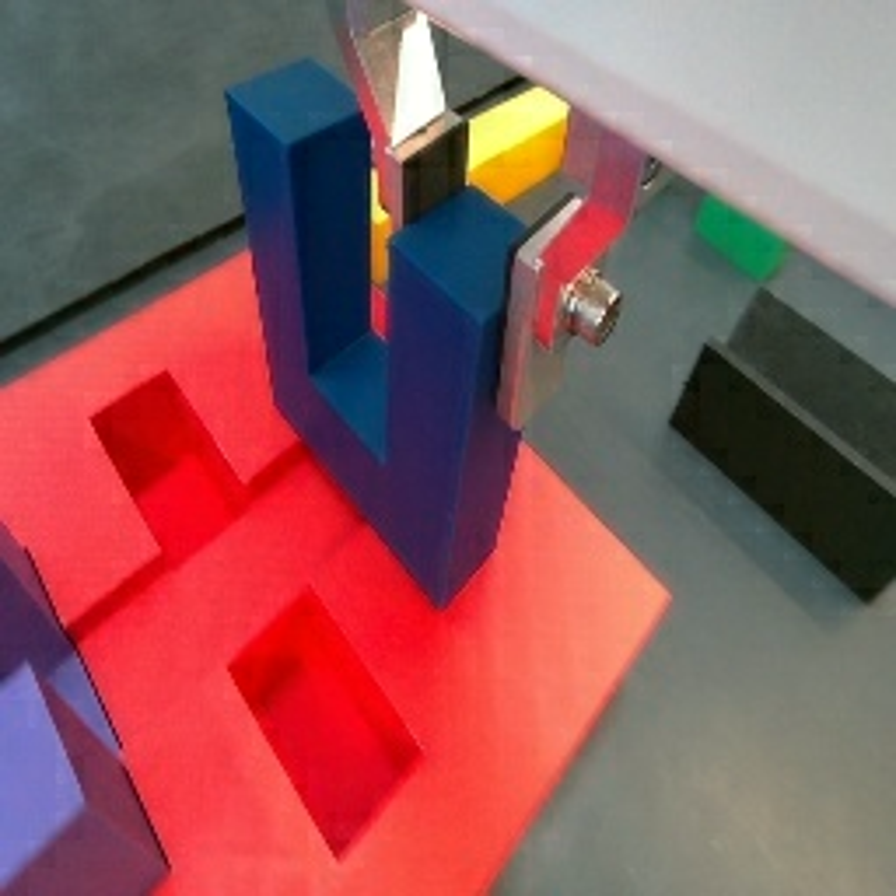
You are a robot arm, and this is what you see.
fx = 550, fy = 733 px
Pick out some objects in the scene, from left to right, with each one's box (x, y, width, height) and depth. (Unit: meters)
- red board: [0, 256, 668, 640], 0.219 m
- purple block: [0, 665, 168, 231], 0.106 m
- yellow block: [371, 88, 196, 196], 0.395 m
- black plastic block: [672, 290, 224, 312], 0.267 m
- green block: [696, 196, 92, 88], 0.397 m

